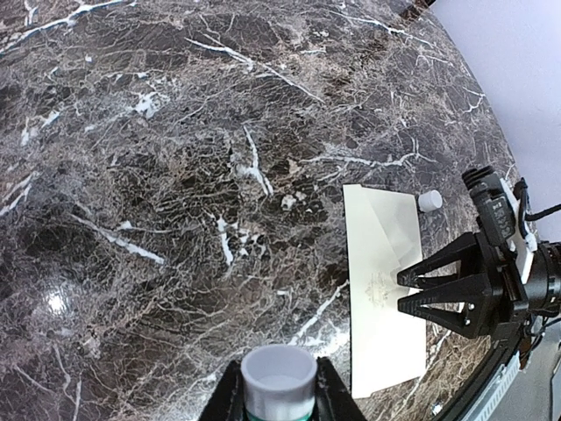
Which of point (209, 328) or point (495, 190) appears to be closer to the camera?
point (495, 190)

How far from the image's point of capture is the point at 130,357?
194mm

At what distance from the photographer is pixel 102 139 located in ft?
0.734

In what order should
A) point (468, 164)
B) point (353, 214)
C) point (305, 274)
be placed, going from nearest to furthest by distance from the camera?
1. point (305, 274)
2. point (353, 214)
3. point (468, 164)

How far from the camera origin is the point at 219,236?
9.66 inches

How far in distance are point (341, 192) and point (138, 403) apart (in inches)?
10.69

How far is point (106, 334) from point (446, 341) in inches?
15.01

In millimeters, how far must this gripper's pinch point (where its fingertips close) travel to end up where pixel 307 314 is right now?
173

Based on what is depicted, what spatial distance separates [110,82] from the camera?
23.6 centimetres

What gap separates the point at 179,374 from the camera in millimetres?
205

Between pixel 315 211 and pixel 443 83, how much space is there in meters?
0.405

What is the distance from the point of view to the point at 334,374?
79 mm

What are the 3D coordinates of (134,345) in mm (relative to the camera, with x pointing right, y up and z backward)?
(-106, -102, -198)

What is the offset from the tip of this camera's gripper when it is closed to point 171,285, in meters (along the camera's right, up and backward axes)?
(-0.082, -0.003, -0.129)

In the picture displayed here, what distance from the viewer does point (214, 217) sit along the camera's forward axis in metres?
0.247

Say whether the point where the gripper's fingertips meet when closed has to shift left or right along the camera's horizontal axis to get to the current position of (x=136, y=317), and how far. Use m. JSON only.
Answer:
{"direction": "left", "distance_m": 0.107}

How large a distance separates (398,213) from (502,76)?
1.928ft

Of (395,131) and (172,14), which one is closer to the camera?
(172,14)

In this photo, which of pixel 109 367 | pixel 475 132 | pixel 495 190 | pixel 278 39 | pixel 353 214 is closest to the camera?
pixel 495 190

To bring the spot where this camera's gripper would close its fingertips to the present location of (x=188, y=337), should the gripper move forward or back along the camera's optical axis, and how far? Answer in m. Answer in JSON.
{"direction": "forward", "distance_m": 0.124}

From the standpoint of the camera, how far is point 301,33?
343 mm

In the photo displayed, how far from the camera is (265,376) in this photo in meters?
0.079

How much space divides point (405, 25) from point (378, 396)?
2.011 feet

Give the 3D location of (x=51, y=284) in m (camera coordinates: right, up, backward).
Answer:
(-0.170, -0.056, -0.183)

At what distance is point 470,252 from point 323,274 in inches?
5.36

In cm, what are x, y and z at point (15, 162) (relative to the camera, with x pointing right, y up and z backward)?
(-21.9, 4.1, -18.8)

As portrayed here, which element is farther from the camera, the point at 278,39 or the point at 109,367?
the point at 278,39
